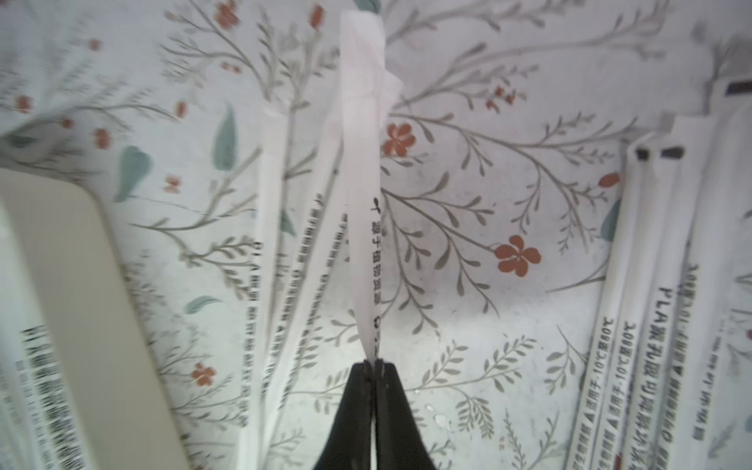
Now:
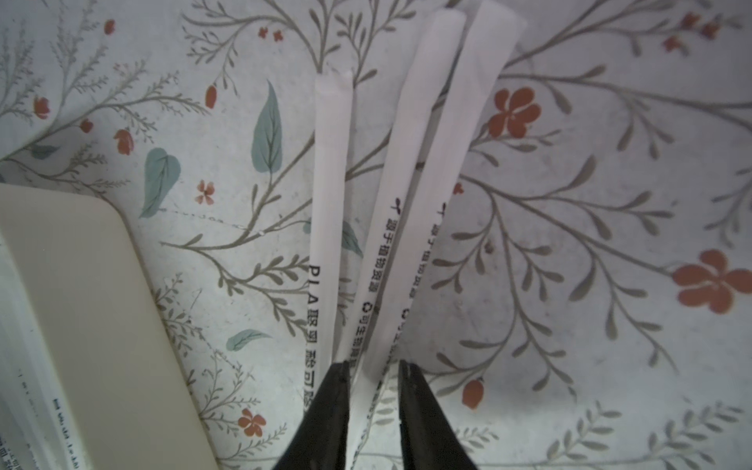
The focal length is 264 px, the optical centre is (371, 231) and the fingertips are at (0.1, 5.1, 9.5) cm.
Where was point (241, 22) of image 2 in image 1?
[208, 56]
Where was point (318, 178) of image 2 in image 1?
[262, 178]
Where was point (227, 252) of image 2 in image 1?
[188, 232]
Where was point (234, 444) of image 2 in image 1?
[187, 394]
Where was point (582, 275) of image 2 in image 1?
[442, 251]
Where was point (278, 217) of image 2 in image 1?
[231, 205]
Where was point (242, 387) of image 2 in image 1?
[196, 344]
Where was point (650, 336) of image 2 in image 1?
[483, 293]
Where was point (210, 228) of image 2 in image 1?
[174, 213]
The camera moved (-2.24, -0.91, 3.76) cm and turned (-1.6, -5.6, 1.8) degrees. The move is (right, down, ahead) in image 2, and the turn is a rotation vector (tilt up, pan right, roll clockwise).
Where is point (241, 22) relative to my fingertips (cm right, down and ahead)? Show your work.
Match in image 1: (208, 56)
Lens distortion: small
With the camera's turn undone = (208, 56) rotated by (1.6, 5.6, -1.8) degrees = (234, 60)
Disparity in y = 60 - 22 = 38 px
Pixels from centre = 60 - 231 = -171 px
Depth = (focal length * move down - pixels from centre * move ahead) / disparity = (264 * (-0.91) - (-171) * 3.76) / 38 = (-240.24 - (-642.96)) / 38 = 402.72 / 38 = 10.6 cm
Right of the camera ≈ -5.2 cm
Down from the camera ≈ -7.8 cm
Offset = (right, down, depth) - fingertips = (-5.2, -7.8, 10.6) - (0.1, 5.1, 9.5) = (-5.3, -12.9, 1.1) cm
If I closed now, would that point be between the fingertips? no
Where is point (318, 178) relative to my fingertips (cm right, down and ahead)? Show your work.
Match in image 1: (262, 178)
Lens distortion: small
With the camera's turn undone = (262, 178) rotated by (1.6, 5.6, -1.8) degrees = (289, 175)
Disparity in x = 289 - 318 = -29 px
Pixels from centre = 289 - 371 = -82 px
Depth = (focal length * move right - pixels from centre * move ahead) / disparity = (264 * (-2.24) - (-82) * 3.76) / (-29) = (-591.36 - (-308.32)) / (-29) = -283.04 / (-29) = 9.8 cm
Right of the camera ≈ -2.0 cm
Down from the camera ≈ -1.8 cm
Offset = (right, down, depth) - fingertips = (-2.0, -1.8, 9.8) - (0.1, 5.1, 9.5) = (-2.1, -6.9, 0.3) cm
If I closed now, would that point be between the fingertips? no
